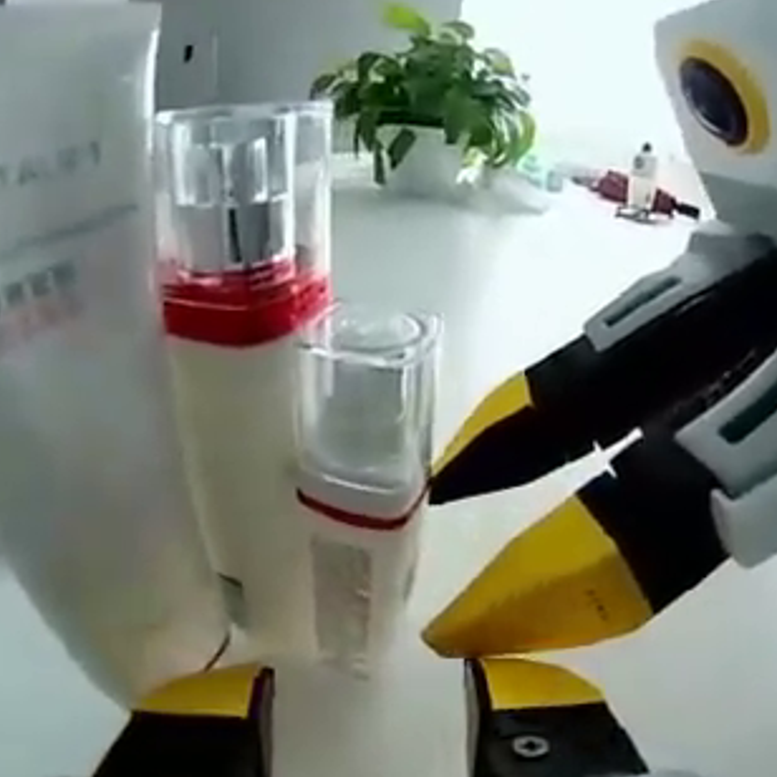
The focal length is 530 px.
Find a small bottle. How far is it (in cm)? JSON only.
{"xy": [367, 372], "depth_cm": 10.8}
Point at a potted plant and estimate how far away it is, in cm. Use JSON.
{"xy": [440, 112], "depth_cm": 76.3}
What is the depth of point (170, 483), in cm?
10.6
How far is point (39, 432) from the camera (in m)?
0.072
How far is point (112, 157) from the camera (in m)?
0.072
